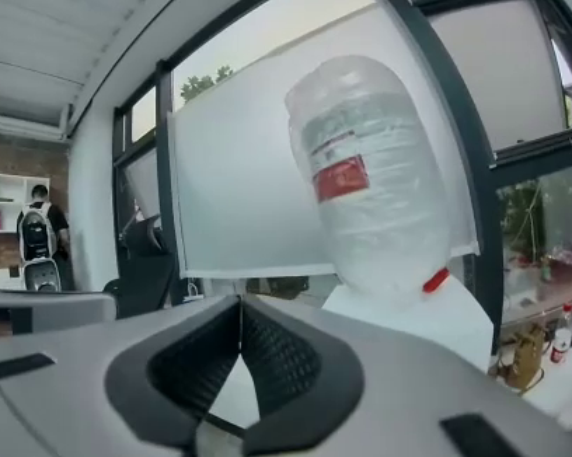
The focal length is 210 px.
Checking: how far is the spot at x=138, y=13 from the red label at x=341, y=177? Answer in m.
1.996
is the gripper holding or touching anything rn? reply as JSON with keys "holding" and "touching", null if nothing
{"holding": null, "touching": null}
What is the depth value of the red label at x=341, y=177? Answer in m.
0.350
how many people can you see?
There is one person in view.
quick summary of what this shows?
A wide-angle view over an empty gripper shows a big clear plastic water jug with a red label upside down on a white stand by windows with pale blinds, with someone wearing a backpack off to the left.
